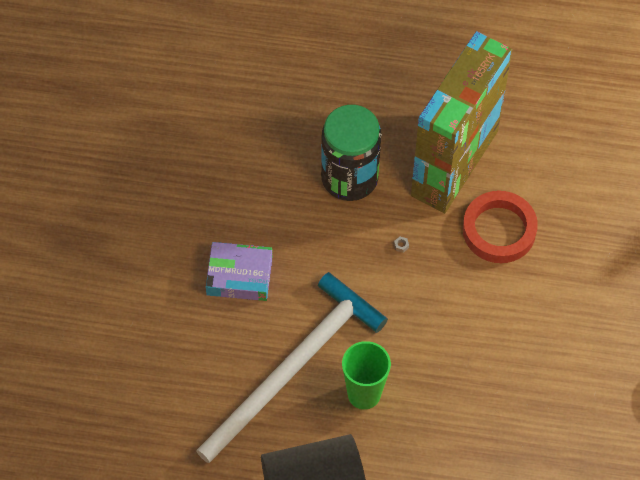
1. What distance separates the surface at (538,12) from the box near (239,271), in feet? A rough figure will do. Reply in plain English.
My estimate is 2ft.
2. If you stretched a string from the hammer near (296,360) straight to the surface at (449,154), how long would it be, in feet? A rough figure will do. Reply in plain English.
Looks like 1ft.
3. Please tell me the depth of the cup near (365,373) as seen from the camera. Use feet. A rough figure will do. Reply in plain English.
The camera is 9ft from the cup near (365,373).
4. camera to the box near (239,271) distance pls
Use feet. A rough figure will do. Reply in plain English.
I'd estimate 9ft.
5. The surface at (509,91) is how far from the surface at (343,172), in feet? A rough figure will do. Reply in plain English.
They're about 1ft apart.
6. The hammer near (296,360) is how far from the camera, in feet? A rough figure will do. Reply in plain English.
Estimated at 9ft.
